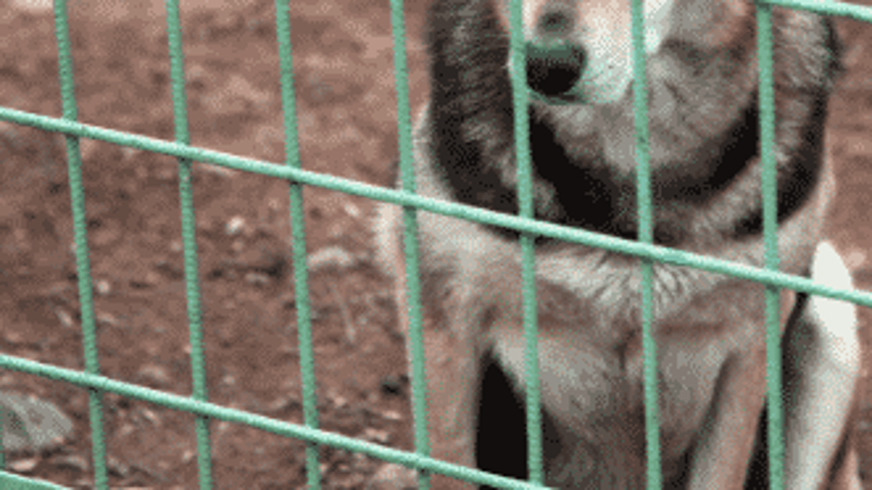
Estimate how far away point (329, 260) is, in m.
4.699
